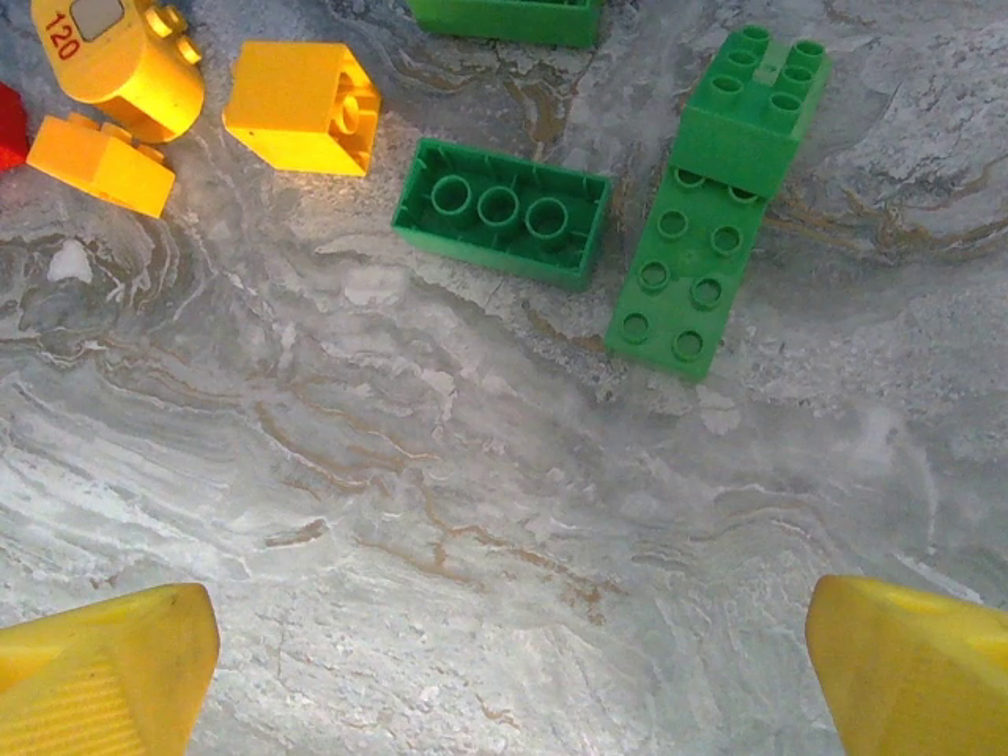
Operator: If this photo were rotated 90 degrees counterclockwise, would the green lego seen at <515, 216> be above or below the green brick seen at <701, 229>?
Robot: below
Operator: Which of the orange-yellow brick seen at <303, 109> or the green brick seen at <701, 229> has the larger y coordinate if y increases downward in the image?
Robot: the green brick
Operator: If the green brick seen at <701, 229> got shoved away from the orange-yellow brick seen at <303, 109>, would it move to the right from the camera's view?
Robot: yes
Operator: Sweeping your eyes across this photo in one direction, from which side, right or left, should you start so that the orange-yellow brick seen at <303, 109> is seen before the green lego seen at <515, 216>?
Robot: left
